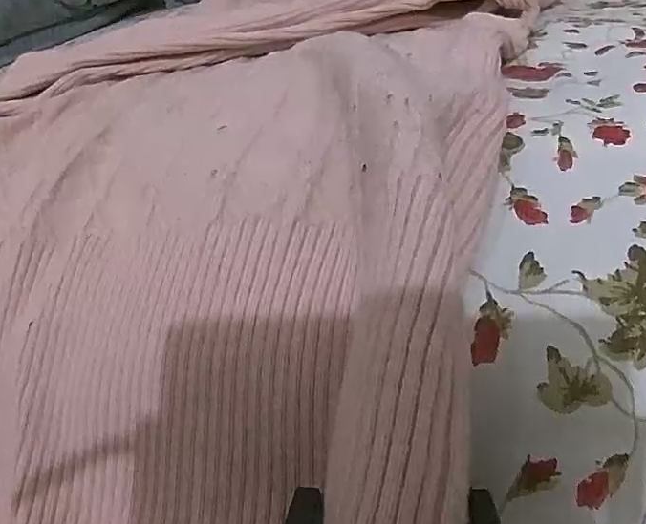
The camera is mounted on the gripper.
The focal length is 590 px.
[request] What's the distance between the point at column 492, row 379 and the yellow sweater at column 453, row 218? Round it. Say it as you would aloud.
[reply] no yellow sweater in this image
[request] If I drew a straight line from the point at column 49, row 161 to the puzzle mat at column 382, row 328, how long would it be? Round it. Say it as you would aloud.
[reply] no puzzle mat in this image
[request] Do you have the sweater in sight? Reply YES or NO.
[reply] YES
